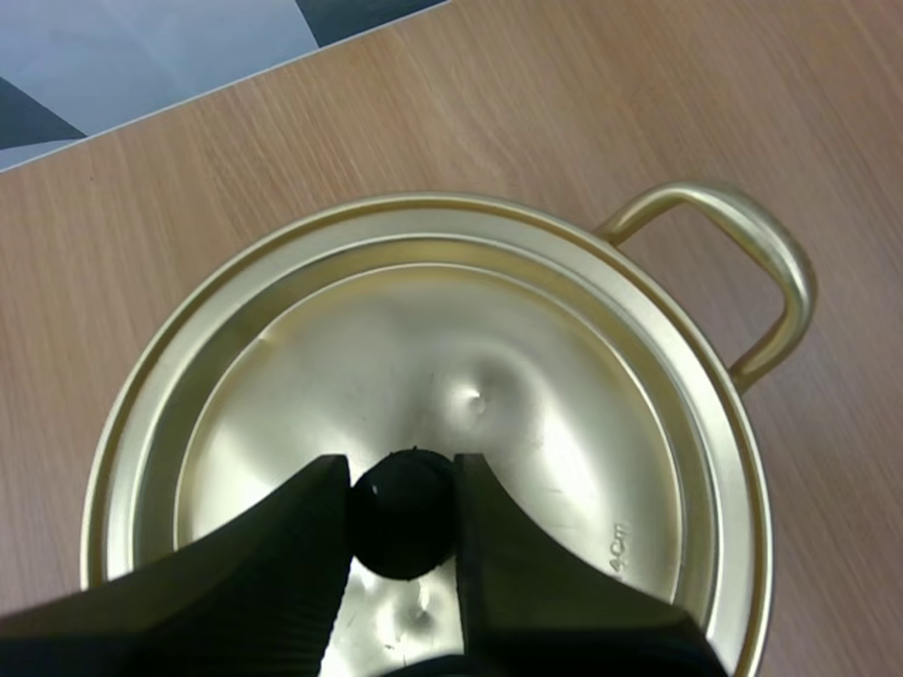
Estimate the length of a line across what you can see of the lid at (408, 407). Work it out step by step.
True size ≈ 16.4 cm
Edge pixels: (134, 371), (756, 454)
Size in pixels = sqrt((756 - 134)^2 + (454 - 371)^2) = 628 px
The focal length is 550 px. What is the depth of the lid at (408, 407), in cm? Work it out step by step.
Distance = focal length * true size / size in pixels = 550 * 16.4 / 628 = 14.4 cm
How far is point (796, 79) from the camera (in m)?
0.230
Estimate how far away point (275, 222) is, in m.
0.231
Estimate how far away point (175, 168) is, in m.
0.239
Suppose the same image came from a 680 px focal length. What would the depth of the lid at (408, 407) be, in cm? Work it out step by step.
Distance = focal length * true size / size in pixels = 680 * 16.4 / 628 = 17.8 cm
